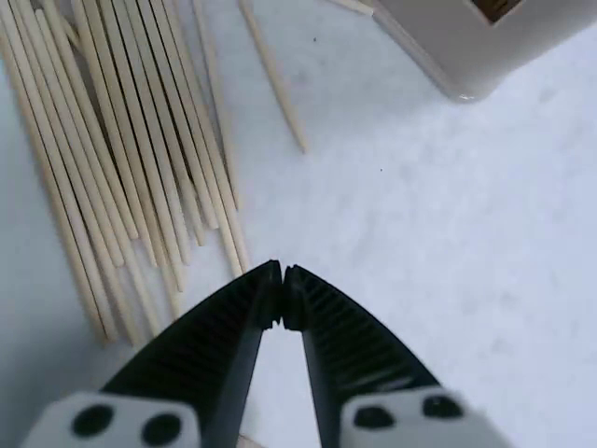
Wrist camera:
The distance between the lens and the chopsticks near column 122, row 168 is 210 mm.
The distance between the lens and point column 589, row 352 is 230 mm.
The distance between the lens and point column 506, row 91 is 232 mm.
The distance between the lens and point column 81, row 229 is 209 mm.
